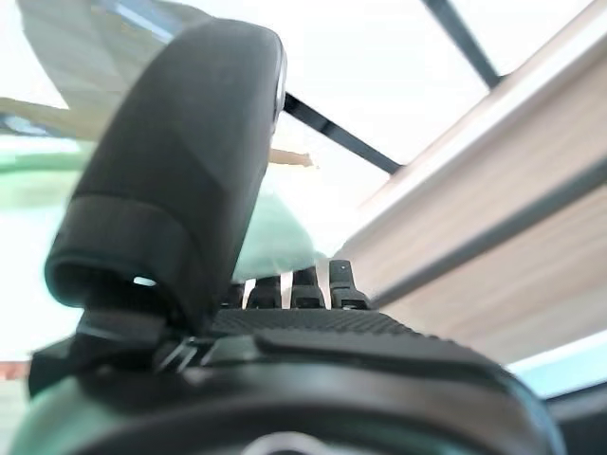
The distance from the camera to point column 119, row 337 is 4.8 centimeters.
The distance from the camera to point column 101, row 261 is 4.7 centimeters.
The distance from the camera to point column 129, row 354 is 4.8 centimeters.
The distance from the camera to point column 130, row 292 is 5.2 centimeters.
The distance from the camera to point column 44, row 28 is 10.7 centimeters.
The distance from the camera to point column 41, row 48 is 11.0 centimeters.
From point column 101, row 261 to point column 44, row 28 it is 11.8 centimeters.
